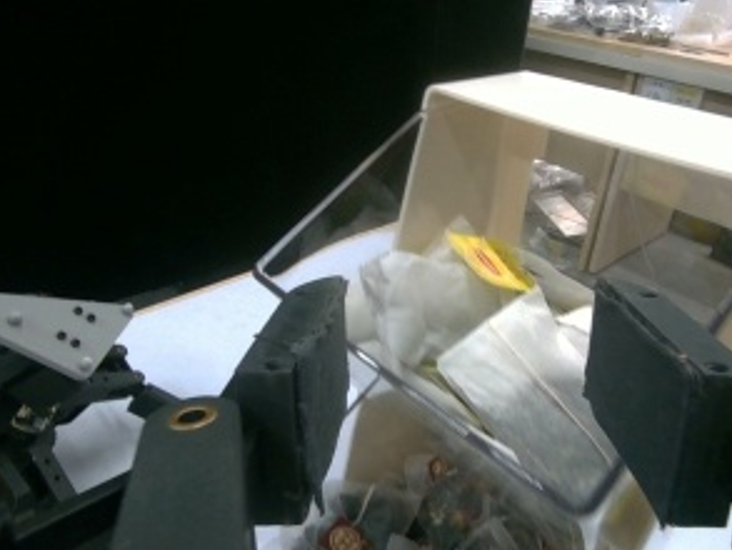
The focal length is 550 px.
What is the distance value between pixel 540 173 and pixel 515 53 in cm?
126.4

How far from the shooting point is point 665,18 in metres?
1.461

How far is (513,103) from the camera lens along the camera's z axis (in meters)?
0.191

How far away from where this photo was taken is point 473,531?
10.01 inches

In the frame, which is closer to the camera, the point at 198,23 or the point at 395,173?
the point at 395,173

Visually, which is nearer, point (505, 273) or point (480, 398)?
point (480, 398)

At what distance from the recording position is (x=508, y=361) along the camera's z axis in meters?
0.155

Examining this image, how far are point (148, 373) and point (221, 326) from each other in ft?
0.243

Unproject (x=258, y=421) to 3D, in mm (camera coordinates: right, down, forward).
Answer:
(-14, 20, 74)

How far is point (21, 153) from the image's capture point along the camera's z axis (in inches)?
39.84

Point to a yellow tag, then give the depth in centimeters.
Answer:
(490, 258), 18.6 centimeters

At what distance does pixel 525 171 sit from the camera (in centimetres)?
25.5

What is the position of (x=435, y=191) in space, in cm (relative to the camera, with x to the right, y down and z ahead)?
(3.1, -3.6, 23.3)

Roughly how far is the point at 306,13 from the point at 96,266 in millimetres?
691

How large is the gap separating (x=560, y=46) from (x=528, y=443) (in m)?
1.673

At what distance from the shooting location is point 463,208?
25.1 centimetres

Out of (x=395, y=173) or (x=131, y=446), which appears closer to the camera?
(x=395, y=173)

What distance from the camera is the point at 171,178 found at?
1.187 meters
